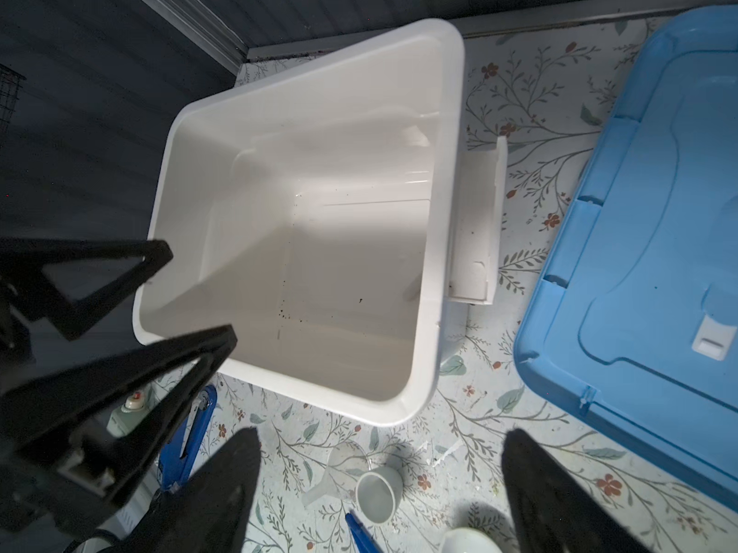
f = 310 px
The photo shows the lid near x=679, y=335, relative to the white bin near x=306, y=217, on the right.
Sliding the white bin near x=306, y=217 over to the lid would move it in the image in this vertical direction: down.
toward the white bin near x=306, y=217, the camera-relative depth direction for the lid: farther
